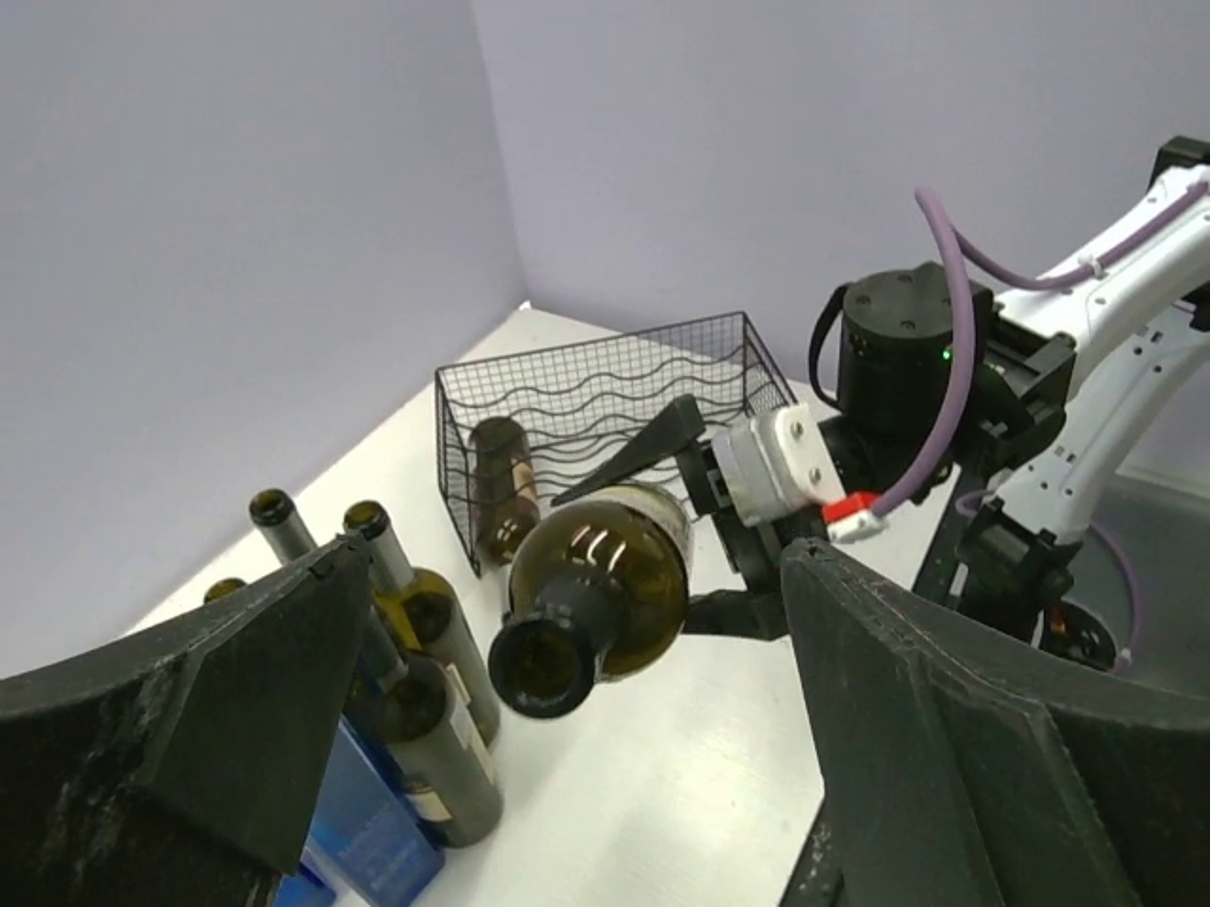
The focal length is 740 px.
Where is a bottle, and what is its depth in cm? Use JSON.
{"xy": [602, 618], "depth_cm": 23.0}
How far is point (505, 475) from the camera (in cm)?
81.9
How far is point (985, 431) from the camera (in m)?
0.385
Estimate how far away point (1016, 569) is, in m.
0.610
